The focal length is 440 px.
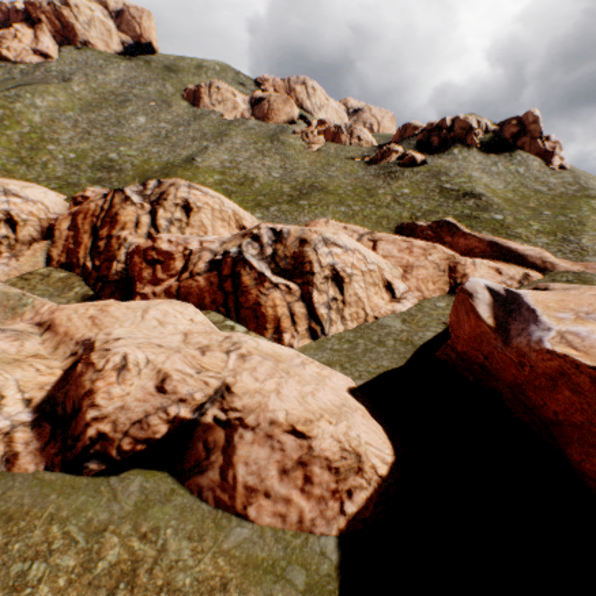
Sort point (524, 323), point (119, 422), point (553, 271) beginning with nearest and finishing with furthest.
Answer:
point (524, 323), point (119, 422), point (553, 271)

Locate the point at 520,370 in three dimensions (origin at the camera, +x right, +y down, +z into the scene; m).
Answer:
(8.65, 2.82, 15.93)

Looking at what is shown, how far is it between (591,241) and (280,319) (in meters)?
32.8

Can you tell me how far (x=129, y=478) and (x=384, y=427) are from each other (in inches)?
412

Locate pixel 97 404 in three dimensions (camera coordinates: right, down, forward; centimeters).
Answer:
(-786, 428, 1809)

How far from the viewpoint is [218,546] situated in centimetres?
1475

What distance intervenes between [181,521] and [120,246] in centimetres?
2533

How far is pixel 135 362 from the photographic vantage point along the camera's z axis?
1924cm

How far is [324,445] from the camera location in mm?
16251

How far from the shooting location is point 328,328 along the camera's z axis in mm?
28144

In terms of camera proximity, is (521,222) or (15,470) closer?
(15,470)

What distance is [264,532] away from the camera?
15.1 metres

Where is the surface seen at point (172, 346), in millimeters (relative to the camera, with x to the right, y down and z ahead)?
(-5912, 2357, 21571)

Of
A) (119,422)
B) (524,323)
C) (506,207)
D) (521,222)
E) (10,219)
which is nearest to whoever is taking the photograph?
(524,323)

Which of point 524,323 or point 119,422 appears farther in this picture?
point 119,422

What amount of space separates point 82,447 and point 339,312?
53.8ft

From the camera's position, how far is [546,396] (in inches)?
583

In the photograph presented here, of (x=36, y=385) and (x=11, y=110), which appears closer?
(x=36, y=385)

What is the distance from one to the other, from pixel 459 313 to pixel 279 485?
11653 millimetres

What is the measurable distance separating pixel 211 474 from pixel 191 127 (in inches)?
3094

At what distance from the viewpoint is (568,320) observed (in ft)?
51.2

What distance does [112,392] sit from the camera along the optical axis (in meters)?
18.5

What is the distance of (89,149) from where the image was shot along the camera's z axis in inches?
2883
